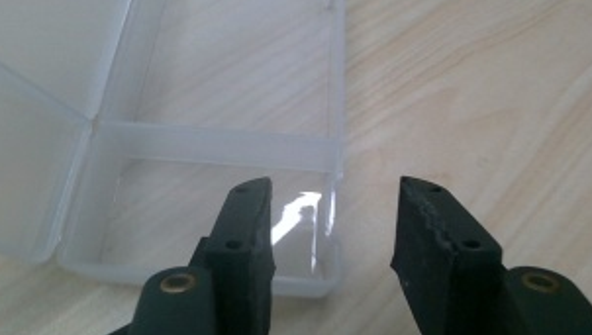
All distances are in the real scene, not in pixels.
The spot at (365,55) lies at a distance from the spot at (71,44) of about 10.8 cm.
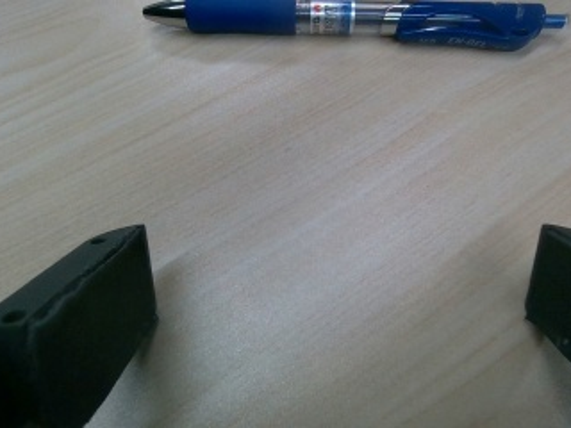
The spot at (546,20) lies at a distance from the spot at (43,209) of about 17.6 cm.
